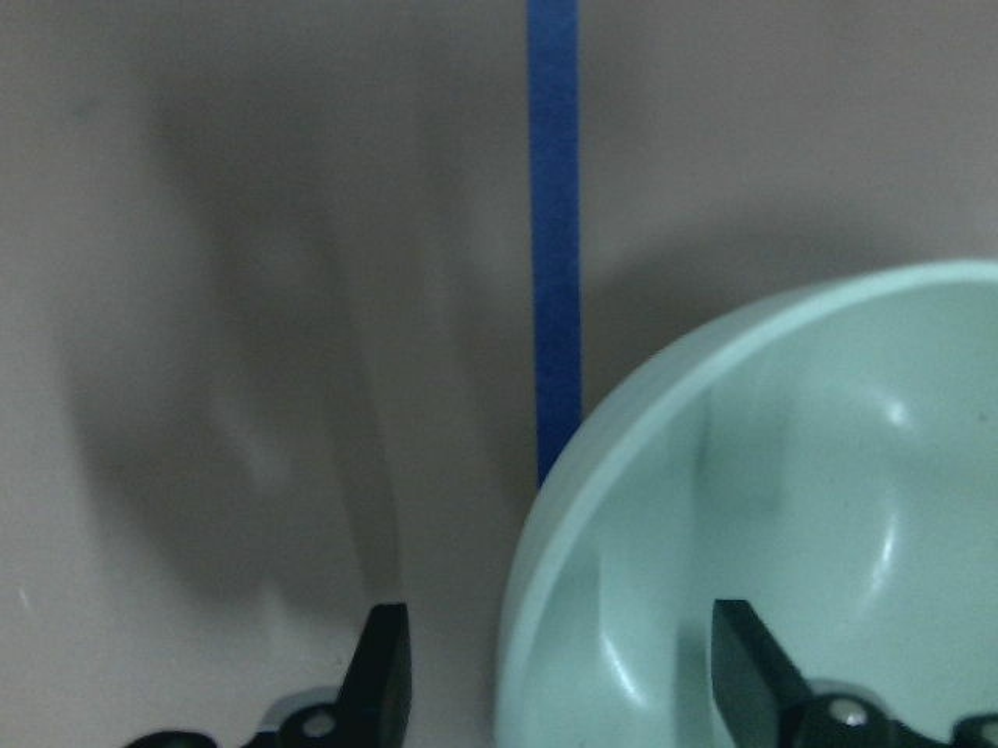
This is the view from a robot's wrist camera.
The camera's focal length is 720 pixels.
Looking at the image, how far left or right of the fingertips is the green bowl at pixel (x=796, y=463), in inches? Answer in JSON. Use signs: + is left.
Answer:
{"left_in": -2.1}
